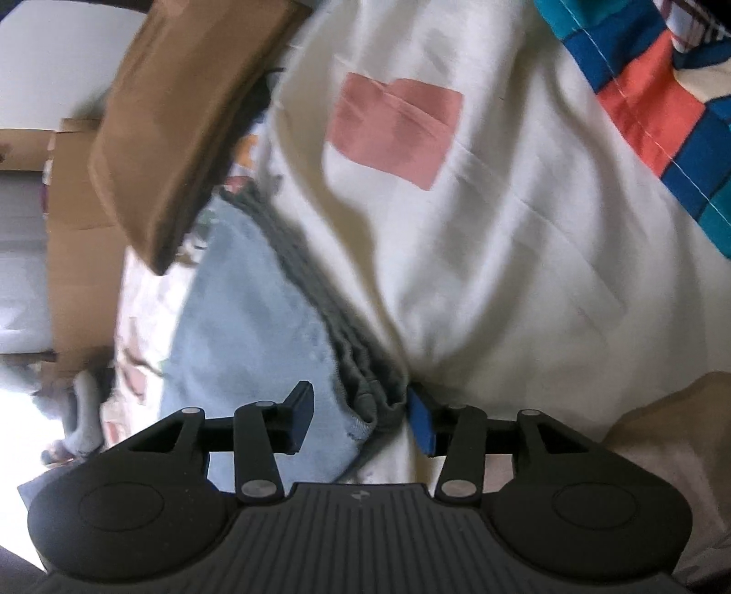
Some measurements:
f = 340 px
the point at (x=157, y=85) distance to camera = 8 inches
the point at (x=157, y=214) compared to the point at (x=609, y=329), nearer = The point at (x=609, y=329)
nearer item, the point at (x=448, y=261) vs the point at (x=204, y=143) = The point at (x=448, y=261)
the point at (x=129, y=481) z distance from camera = 2 inches
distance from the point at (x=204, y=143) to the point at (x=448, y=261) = 8 inches
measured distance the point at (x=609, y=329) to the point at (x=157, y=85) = 14 inches
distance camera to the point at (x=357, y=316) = 6 inches
